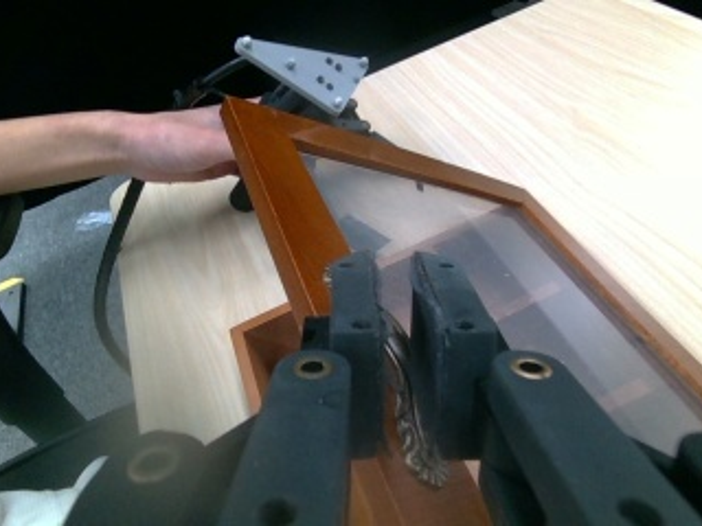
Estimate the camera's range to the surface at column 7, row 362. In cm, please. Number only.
43.6
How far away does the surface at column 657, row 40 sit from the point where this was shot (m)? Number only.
0.459
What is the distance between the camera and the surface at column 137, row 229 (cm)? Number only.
44.5
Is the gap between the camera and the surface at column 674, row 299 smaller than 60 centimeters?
yes
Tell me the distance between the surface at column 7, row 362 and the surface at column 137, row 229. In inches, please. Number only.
6.7
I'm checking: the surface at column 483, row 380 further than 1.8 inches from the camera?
yes
